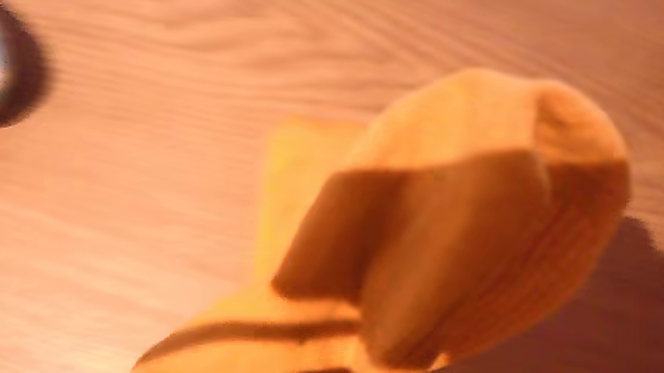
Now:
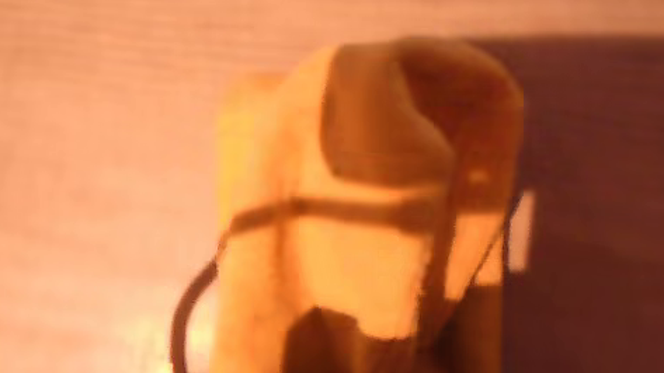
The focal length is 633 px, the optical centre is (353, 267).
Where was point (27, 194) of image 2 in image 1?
[112, 210]
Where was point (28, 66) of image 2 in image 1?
[124, 130]
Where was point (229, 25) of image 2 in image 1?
[258, 120]
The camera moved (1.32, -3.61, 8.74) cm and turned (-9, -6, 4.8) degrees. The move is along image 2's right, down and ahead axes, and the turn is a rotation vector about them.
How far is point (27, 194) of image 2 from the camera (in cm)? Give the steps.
Match in image 1: (112, 210)
Lens distortion: small
Without the rotation = (112, 210) rotated by (9, 6, -4.8) degrees = (173, 129)
Shift in x = 173 − 27 = 146 px
Pixels from centre = 173 − 353 = -180 px
Depth = (focal length × move right − pixels from centre × move ahead) ÷ shift = (633 × 1.32 − (-180) × 8.74) ÷ 146 = (835.56 − (-1573.2)) ÷ 146 = 2408.76 ÷ 146 = 16.5 cm
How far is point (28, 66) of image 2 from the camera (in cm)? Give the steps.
Match in image 1: (124, 130)
Lens distortion: small
Without the rotation = (124, 130) rotated by (9, 6, -4.8) degrees = (173, 45)
Shift in x = 173 − 28 = 145 px
Pixels from centre = 173 − 353 = -180 px
Depth = (focal length × move right − pixels from centre × move ahead) ÷ shift = (633 × 1.32 − (-180) × 8.74) ÷ 145 = (835.56 − (-1573.2)) ÷ 145 = 2408.76 ÷ 145 = 16.6 cm
